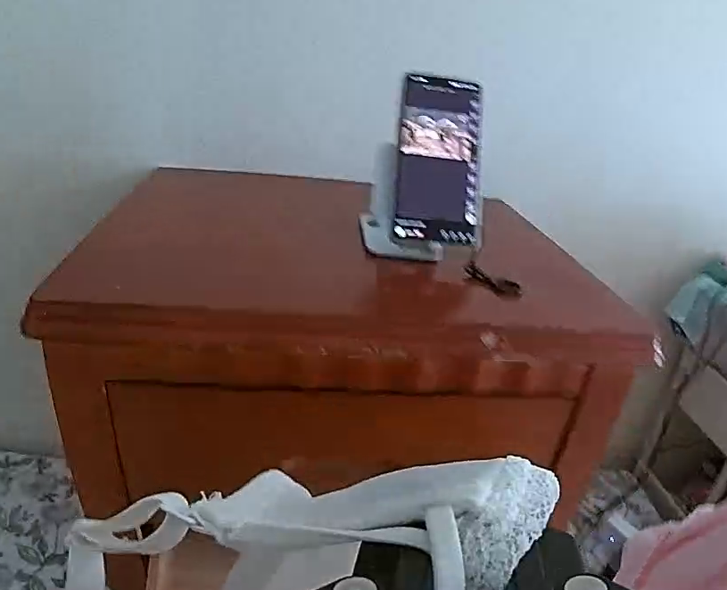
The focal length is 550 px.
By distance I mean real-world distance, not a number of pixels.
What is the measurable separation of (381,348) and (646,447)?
33.65 inches

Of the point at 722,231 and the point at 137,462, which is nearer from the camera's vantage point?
the point at 137,462

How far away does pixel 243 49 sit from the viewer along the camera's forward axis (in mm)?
642

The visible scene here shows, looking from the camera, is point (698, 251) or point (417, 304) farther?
point (698, 251)

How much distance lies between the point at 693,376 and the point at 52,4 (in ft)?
3.92

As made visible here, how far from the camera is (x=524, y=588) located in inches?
2.98

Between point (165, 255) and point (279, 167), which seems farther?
point (279, 167)

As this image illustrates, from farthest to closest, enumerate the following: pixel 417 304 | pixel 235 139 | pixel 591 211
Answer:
pixel 591 211, pixel 235 139, pixel 417 304

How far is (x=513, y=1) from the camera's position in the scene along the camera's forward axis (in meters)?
0.65

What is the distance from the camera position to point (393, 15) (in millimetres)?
646

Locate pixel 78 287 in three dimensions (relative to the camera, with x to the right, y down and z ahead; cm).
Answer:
(-20.2, -0.9, 34.7)

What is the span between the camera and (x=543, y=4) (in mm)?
650

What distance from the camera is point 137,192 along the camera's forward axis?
57.3 centimetres

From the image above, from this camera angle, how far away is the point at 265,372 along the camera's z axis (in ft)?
1.26

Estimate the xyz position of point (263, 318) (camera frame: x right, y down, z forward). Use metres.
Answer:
(-0.065, 0.014, 0.349)

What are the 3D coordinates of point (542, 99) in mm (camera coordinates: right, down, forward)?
(242, -281, 706)

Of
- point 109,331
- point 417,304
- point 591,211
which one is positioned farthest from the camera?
point 591,211

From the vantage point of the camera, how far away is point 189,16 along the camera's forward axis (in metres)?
0.61

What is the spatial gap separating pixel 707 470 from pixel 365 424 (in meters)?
0.97

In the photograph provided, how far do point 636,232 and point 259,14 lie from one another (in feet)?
2.14

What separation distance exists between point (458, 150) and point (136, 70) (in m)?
0.45

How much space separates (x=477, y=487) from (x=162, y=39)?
0.70 metres

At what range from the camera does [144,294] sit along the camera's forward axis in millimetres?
349
